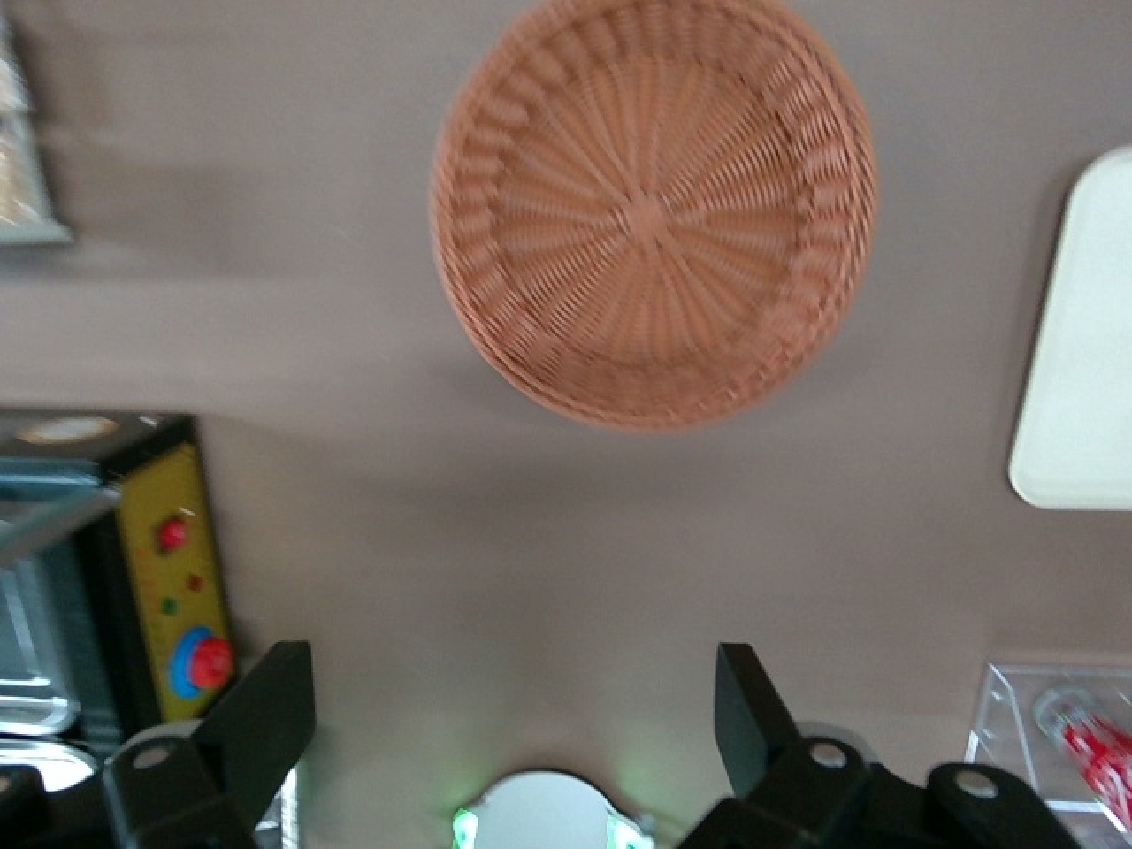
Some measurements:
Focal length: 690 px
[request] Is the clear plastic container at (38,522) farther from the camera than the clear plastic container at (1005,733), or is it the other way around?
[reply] The clear plastic container at (1005,733).
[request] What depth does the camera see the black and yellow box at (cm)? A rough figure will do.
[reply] About 49 cm.
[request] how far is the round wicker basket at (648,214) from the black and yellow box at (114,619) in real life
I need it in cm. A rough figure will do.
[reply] About 48 cm.
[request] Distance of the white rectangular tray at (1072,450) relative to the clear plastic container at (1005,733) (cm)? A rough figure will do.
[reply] About 28 cm.
